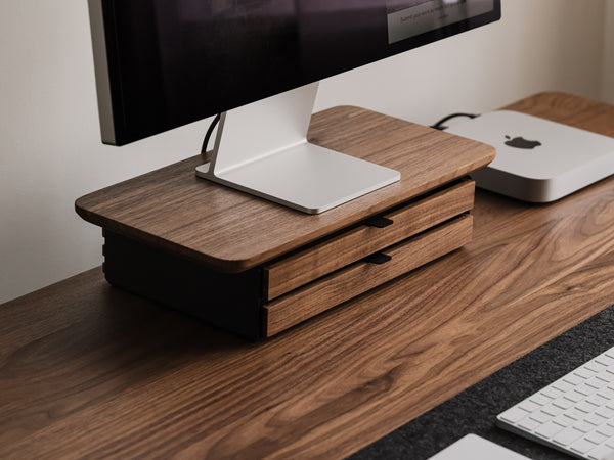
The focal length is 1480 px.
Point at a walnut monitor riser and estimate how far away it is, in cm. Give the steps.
Pixel: (281, 242)
Edge pixels: (106, 267), (472, 190)
Span in the image = sqrt((472 - 106)^2 + (267 - 190)^2) = 374 px
Actual span: about 43.2 cm
Distance from the camera = focal length * actual span / span in the image = 1480 * 43.2 / 374 = 171.0 cm
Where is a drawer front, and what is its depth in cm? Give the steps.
Pixel: (365, 240)
Edge pixels: (265, 285), (474, 189)
Span in the image = sqrt((474 - 265)^2 + (285 - 189)^2) = 230 px
Actual span: about 26.9 cm
Distance from the camera = focal length * actual span / span in the image = 1480 * 26.9 / 230 = 173.1 cm
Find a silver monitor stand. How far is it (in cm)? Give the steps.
Pixel: (287, 156)
Edge pixels: (217, 132), (395, 181)
Span in the image = sqrt((395 - 217)^2 + (181 - 132)^2) = 185 px
Actual span: about 22.0 cm
Distance from the camera = focal length * actual span / span in the image = 1480 * 22.0 / 185 = 176.0 cm
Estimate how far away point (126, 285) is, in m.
1.771
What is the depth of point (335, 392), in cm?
159.5
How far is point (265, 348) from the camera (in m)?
1.672
